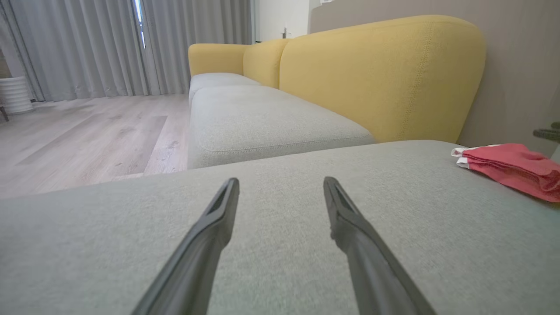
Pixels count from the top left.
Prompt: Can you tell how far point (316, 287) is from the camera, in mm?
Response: About 159 millimeters.

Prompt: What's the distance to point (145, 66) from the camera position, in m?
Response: About 2.936 meters.

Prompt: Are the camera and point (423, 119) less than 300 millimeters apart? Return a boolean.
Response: False

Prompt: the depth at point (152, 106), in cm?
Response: About 242.6 centimeters.

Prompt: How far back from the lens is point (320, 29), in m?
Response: About 1.522 meters.

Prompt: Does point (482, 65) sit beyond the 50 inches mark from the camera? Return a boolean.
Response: False

